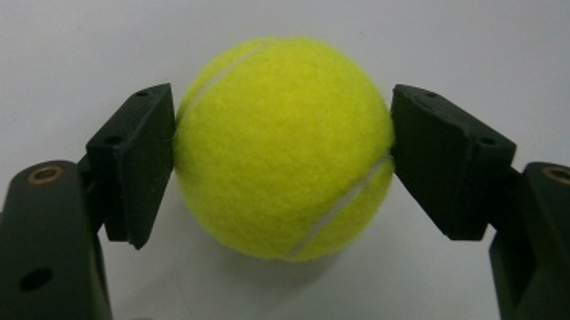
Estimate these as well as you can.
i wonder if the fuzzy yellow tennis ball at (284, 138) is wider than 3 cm Yes.
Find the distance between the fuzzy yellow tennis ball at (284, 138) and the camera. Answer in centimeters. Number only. 8.5
